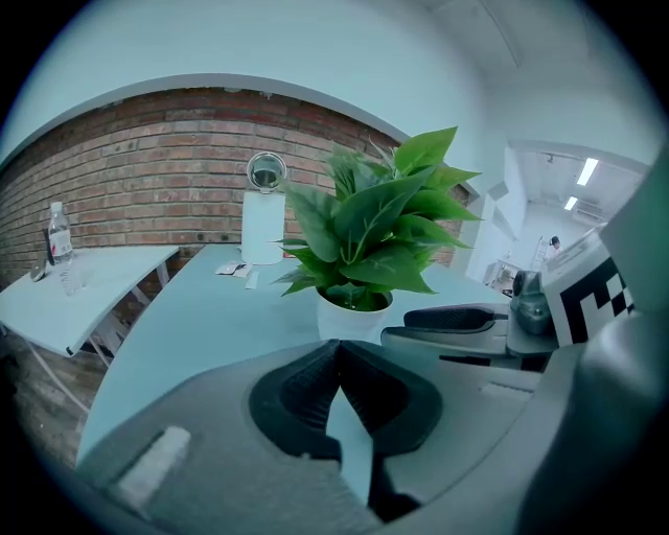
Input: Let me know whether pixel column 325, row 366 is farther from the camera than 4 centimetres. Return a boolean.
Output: true
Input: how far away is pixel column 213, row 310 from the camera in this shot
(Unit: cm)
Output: 23.5
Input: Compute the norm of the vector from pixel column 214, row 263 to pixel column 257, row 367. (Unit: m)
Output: 0.473
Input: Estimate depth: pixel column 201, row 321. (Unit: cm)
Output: 20.5
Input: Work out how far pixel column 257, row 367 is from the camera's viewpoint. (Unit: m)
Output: 0.063
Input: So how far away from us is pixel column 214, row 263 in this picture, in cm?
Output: 40.4
